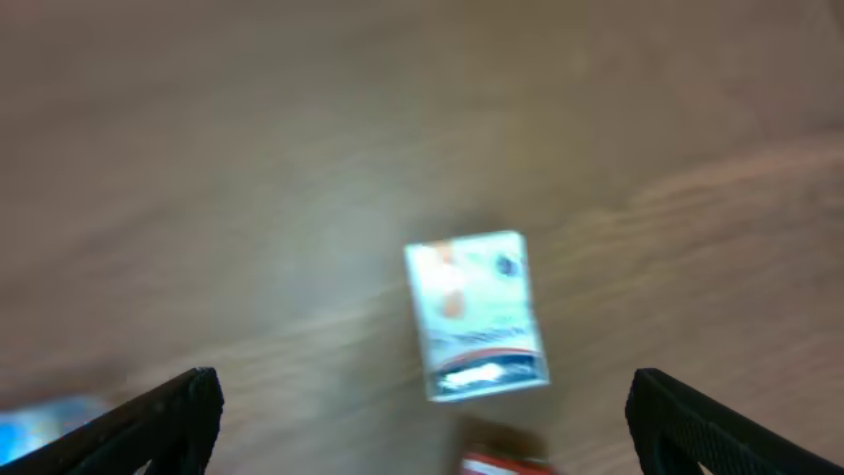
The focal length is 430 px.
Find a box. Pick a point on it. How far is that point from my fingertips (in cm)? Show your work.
Where the fingertips would meet: pixel (417, 392), depth ≈ 9.5 cm
Box: pixel (467, 271), depth ≈ 31.0 cm
Forward = object depth - fingertip depth = 31.0 - 9.5 = 21.5 cm
Right of the fingertips ≈ 3.6 cm
Down from the fingertips ≈ -0.9 cm
Total distance = √(forward² + right² + down²) = √(21.5² + 3.6² + (-0.9)²) = 21.8 cm
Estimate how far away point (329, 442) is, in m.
0.323
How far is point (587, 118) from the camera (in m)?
0.373
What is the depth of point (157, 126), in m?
0.348
